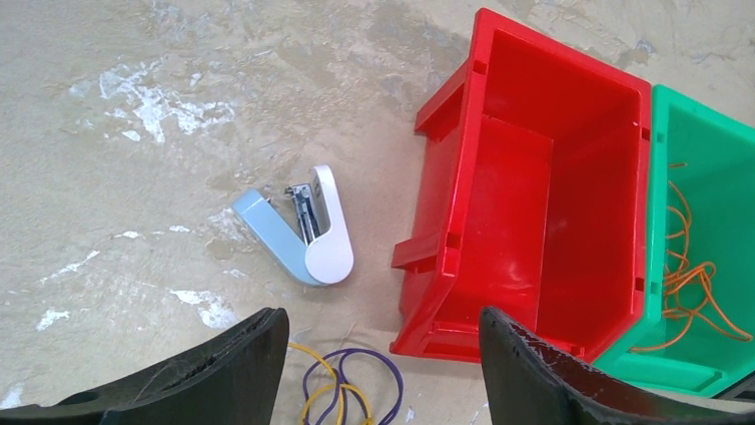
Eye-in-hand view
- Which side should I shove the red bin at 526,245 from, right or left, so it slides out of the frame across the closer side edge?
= left
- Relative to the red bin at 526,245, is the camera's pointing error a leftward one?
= yes
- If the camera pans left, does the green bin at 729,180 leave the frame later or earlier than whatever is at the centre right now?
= earlier
